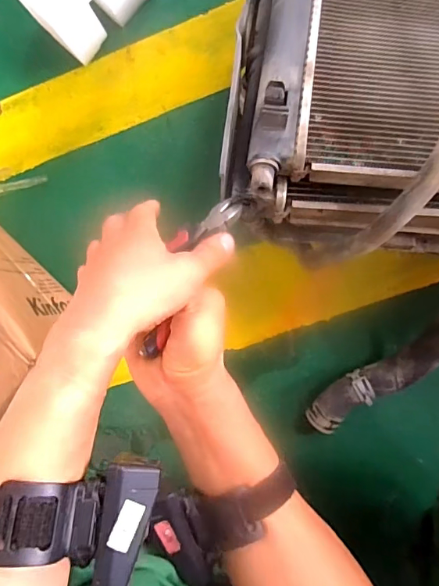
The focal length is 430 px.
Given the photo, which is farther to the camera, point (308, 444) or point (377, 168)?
point (308, 444)

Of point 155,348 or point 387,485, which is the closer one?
point 155,348

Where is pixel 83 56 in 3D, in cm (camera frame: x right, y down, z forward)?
(-19.5, -34.1, 59.8)

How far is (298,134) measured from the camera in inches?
13.63

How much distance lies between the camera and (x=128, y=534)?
0.24 metres

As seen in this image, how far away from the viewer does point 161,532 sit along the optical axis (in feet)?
1.07

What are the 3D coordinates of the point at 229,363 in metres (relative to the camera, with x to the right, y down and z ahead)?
(0.013, 0.095, 0.597)

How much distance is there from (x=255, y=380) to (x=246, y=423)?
26.8 cm

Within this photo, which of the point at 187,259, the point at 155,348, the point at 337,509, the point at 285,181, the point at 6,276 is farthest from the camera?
the point at 337,509

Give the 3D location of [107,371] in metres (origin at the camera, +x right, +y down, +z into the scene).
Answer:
(-0.065, 0.045, 0.253)

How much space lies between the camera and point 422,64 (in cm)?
38.7

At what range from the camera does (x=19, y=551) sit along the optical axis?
0.21 m

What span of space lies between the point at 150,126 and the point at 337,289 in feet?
1.14

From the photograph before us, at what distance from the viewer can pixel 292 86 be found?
1.203ft

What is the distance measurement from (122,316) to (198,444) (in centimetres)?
12.7

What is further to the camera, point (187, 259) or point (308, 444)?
point (308, 444)

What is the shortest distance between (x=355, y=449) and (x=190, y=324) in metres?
0.38

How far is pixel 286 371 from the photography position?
1.951ft

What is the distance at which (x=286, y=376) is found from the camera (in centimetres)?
59.5

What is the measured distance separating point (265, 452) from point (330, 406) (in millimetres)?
241

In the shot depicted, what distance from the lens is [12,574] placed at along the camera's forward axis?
0.701 feet

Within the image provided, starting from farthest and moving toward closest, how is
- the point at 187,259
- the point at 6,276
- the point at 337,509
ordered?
the point at 337,509, the point at 6,276, the point at 187,259

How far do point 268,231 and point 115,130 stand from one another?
33.0cm
